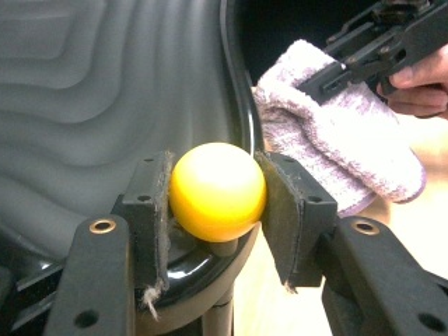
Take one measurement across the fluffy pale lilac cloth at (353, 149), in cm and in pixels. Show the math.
Physical size ≈ 15.0 cm
Opposite edges: (267, 71), (408, 199)
Apparent size = √((408 − 267)² + (199 − 71)²) = 190 px
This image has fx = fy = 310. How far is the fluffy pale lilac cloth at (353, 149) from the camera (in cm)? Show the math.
Distance = focal length × physical size / apparent size = 310 × 15.0 / 190 = 24.5 cm
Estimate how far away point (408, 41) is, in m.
0.22
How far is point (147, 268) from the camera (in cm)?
7.6
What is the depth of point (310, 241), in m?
0.07
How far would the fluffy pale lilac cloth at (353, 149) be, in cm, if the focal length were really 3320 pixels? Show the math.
Distance = focal length × physical size / apparent size = 3320 × 15.0 / 190 = 262.1 cm
